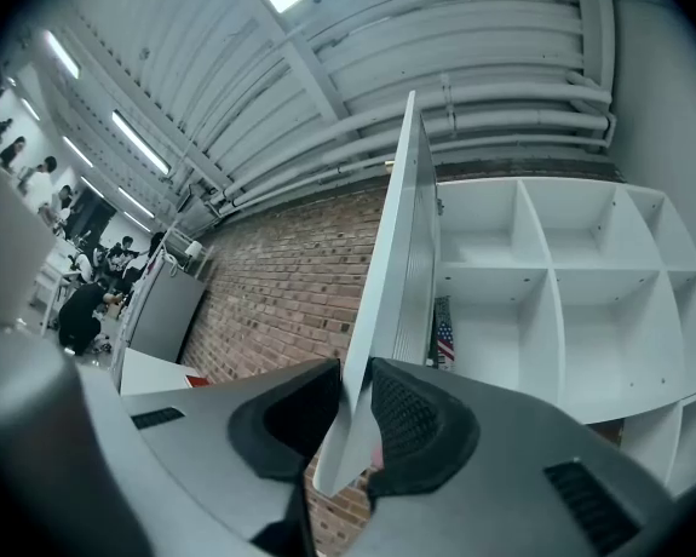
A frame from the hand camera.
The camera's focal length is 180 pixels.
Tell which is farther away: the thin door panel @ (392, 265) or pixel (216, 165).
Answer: pixel (216, 165)
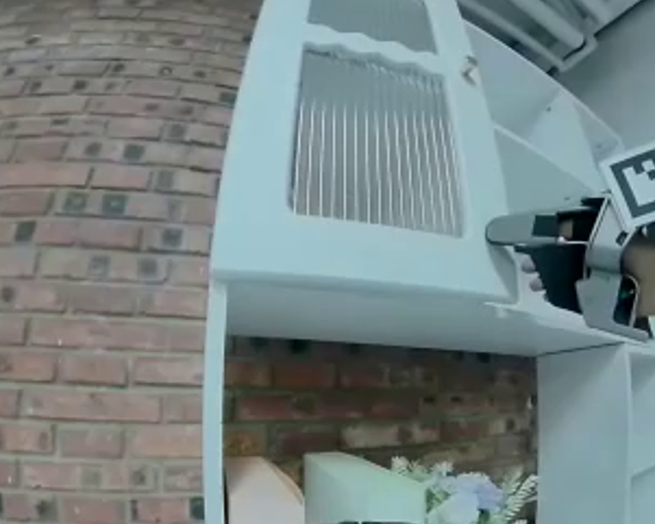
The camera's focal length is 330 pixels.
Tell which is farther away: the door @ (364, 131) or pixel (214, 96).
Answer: pixel (214, 96)
